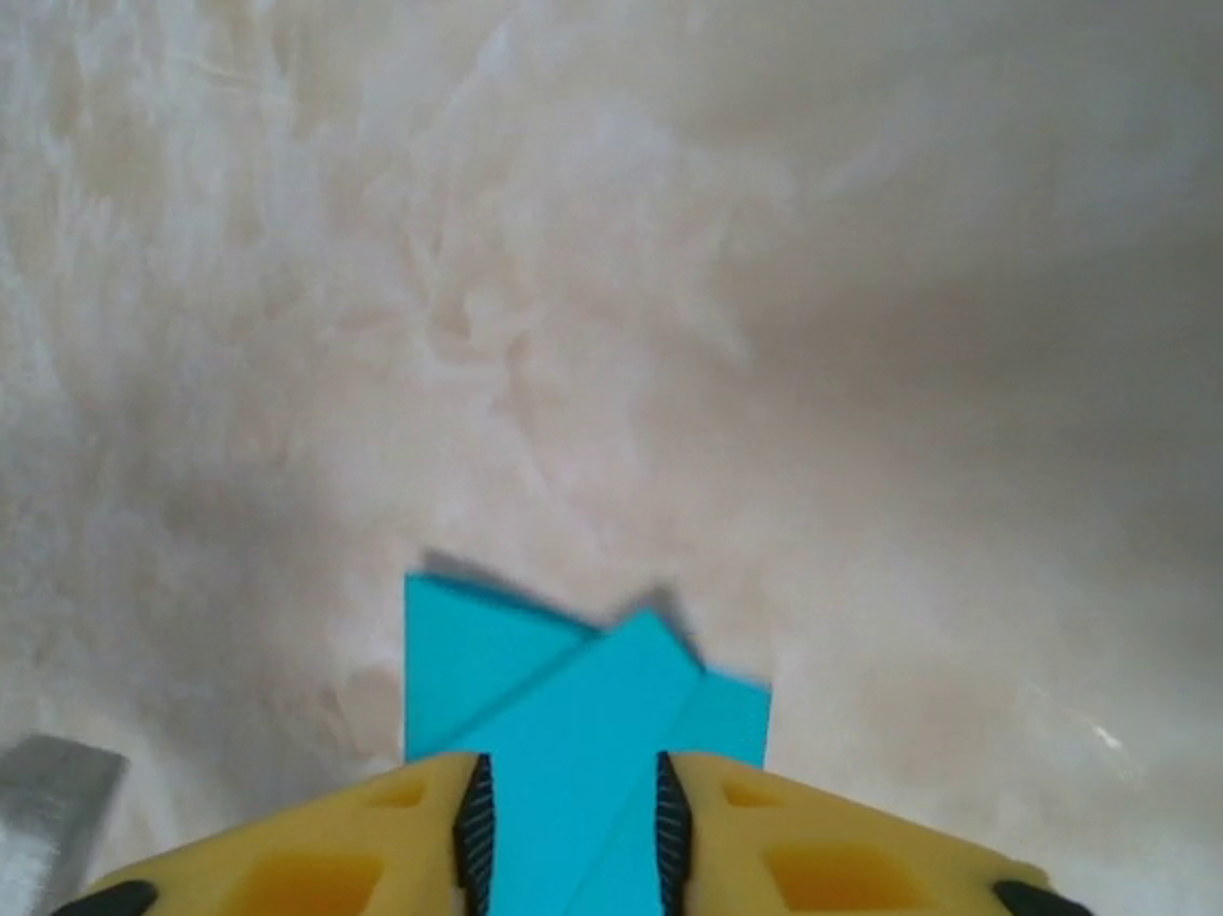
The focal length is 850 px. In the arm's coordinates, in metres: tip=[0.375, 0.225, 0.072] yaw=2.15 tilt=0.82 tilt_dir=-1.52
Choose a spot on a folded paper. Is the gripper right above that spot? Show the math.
Folded paper: at (571, 690)
Spot straight below the gripper: (831, 665)
Error right in the picture ~ -0.054 m
Error up in the picture ~ -0.015 m
Picture right, in the arm's axes = (cos(yaw), sin(yaw)) = (cos(2.15), sin(2.15)) = (-0.547, 0.837)
Picture up, in the arm's axes = (-sin(yaw), cos(yaw)) = (-0.837, -0.547)
Move = error right * picture right + error up * picture up = -0.054 * (-0.547, 0.837) + (-0.015) * (-0.837, -0.547) = (0.042, -0.037) m
New position = tip + move = (0.375, 0.225) + (0.042, -0.037) = (0.417, 0.188) m
Length of the move = sqrt(0.042**2 + (-0.037)**2) = 0.056 m
Lined up (within 0.02 m)? 0.056 >= 0.02, so no
